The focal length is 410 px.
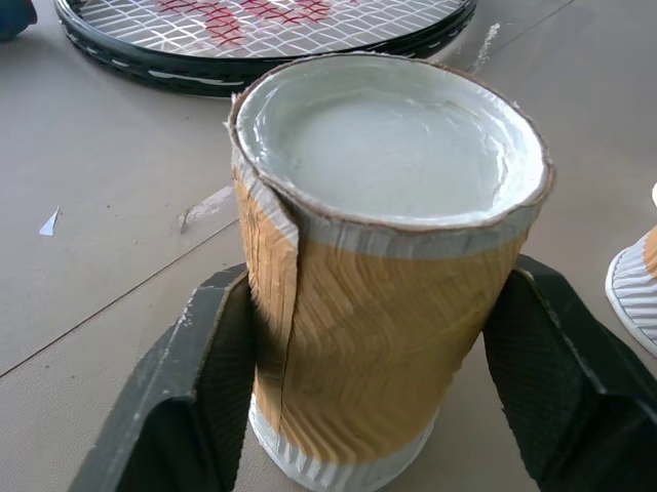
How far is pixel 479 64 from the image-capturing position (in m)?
0.28

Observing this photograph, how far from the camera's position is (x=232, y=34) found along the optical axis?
0.26m

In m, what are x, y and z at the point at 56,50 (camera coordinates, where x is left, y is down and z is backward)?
(0.164, -0.119, -0.240)

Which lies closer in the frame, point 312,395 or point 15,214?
point 312,395

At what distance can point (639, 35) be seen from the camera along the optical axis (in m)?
0.33

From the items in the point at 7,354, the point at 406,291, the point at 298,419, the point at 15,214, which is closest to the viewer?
the point at 406,291

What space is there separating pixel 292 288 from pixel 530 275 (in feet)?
0.15

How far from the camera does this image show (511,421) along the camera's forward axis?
7.9cm

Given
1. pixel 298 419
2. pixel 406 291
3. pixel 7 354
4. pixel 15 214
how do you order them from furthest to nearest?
pixel 15 214 → pixel 7 354 → pixel 298 419 → pixel 406 291

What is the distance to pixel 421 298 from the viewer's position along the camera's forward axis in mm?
62

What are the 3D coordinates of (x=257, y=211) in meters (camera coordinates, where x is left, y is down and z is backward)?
(0.012, -0.006, -0.065)

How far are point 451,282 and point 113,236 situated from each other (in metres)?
0.13

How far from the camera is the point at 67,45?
0.24 meters

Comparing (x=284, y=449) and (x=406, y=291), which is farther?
(x=284, y=449)

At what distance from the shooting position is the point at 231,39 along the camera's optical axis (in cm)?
25.1

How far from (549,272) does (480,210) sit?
0.02 meters

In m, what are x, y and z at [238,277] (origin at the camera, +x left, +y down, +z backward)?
(0.018, 0.006, -0.082)

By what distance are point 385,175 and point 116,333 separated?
0.326 ft

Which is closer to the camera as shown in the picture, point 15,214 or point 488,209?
point 488,209

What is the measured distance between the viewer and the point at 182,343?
66mm

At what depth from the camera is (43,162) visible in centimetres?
17.6

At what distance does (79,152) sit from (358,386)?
17.7 cm

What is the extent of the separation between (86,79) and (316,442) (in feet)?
0.77
